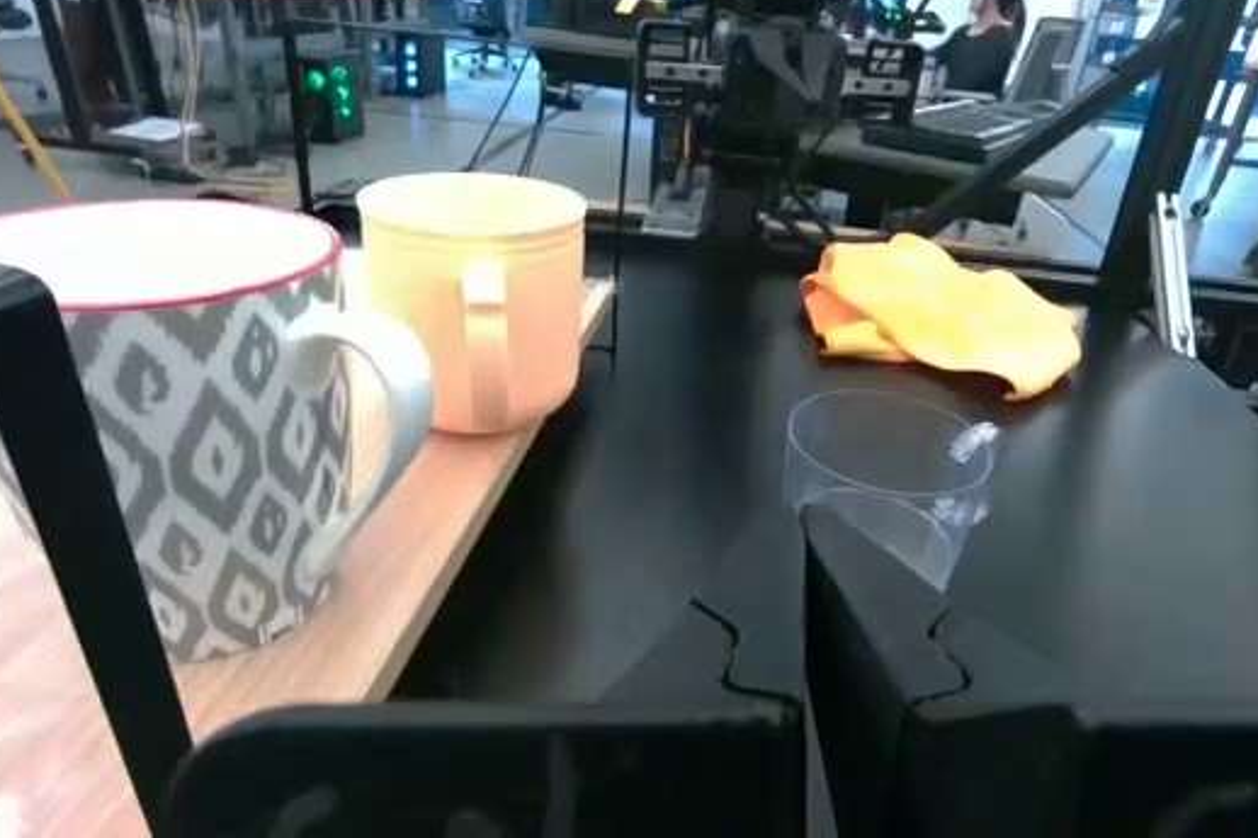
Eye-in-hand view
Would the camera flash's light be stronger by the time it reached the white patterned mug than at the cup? Yes.
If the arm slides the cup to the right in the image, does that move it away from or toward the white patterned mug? Away from.
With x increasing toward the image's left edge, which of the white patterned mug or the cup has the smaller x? The cup.
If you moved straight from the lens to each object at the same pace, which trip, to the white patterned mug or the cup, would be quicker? The white patterned mug.
